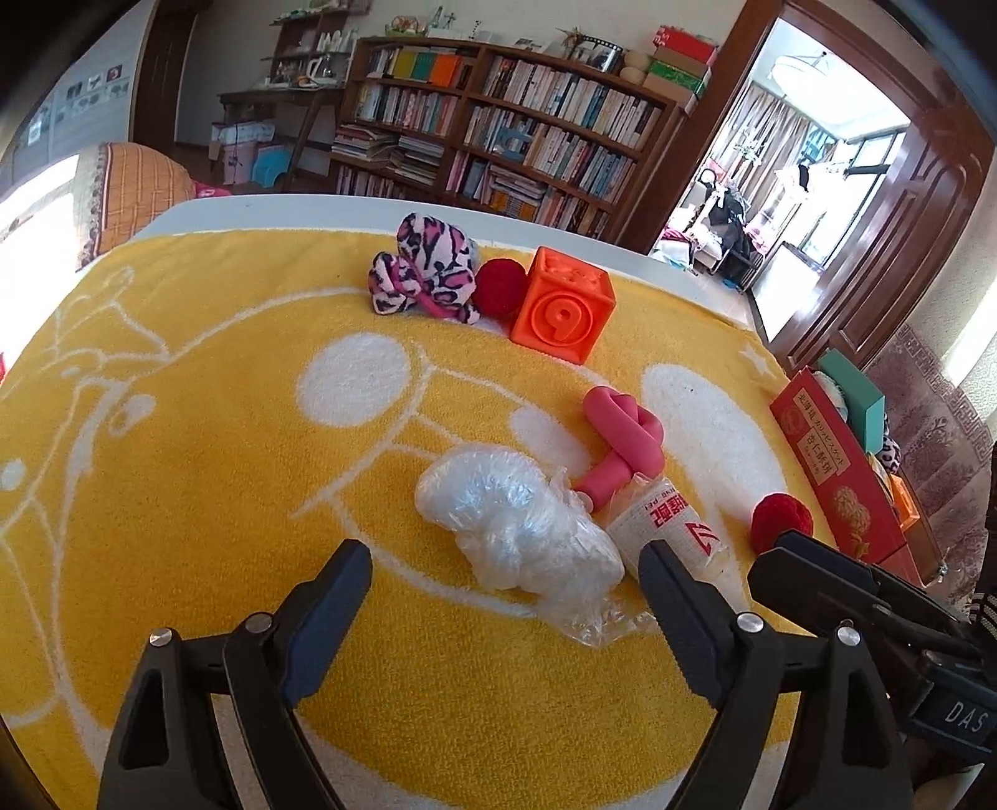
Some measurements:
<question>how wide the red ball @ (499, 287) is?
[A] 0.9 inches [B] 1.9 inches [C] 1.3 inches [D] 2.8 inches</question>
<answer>C</answer>
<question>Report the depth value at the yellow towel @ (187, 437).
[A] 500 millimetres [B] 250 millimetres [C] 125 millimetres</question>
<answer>C</answer>
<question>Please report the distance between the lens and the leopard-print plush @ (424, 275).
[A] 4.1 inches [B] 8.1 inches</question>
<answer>B</answer>
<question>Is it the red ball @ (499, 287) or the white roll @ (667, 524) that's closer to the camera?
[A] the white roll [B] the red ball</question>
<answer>A</answer>
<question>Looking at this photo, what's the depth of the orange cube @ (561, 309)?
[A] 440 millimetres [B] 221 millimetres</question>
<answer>B</answer>
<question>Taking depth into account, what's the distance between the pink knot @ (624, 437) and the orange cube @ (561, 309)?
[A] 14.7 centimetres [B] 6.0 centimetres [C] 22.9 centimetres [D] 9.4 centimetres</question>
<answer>D</answer>
